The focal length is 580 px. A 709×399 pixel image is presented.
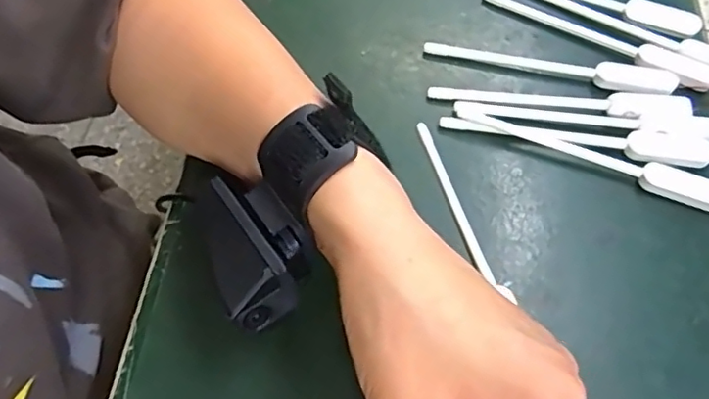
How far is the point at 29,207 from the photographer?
27.5 cm

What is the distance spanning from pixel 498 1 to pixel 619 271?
18.5 cm

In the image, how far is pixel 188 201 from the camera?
0.298 m

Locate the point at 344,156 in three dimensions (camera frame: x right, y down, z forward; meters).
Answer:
(-0.004, -0.017, 0.220)

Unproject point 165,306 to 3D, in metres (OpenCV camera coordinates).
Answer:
(-0.089, 0.050, 0.281)

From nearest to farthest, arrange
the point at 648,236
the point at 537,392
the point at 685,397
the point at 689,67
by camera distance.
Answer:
the point at 537,392, the point at 685,397, the point at 648,236, the point at 689,67

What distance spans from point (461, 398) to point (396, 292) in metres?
0.039

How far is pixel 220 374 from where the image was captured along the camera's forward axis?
0.268 meters

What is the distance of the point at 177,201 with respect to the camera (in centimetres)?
30.1

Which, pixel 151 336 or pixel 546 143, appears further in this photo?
pixel 546 143

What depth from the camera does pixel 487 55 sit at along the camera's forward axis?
1.133 feet

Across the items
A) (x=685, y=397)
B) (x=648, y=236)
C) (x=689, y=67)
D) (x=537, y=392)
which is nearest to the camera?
(x=537, y=392)

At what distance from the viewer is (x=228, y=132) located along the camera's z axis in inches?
10.37

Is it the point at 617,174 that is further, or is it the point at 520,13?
the point at 520,13

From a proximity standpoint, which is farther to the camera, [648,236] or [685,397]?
[648,236]

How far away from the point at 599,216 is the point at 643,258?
2.9 cm

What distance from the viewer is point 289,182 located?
0.228 metres

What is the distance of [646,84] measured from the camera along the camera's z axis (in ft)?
1.065

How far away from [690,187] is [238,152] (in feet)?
0.753

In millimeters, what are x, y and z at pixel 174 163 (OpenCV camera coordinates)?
(-356, -74, 1163)

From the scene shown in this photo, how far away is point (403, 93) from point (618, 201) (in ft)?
0.427

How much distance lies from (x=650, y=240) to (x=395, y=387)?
0.576 ft

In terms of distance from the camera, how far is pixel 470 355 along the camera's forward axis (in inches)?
7.38
